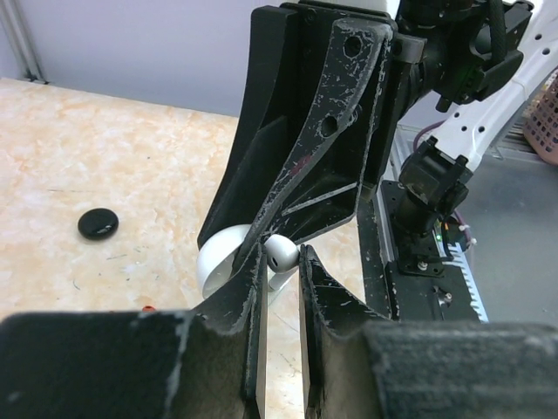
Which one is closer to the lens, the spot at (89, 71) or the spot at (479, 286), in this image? spot at (479, 286)
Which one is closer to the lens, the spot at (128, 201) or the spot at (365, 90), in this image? spot at (365, 90)
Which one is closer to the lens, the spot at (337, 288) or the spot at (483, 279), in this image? spot at (337, 288)
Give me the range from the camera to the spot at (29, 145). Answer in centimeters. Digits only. 55.0
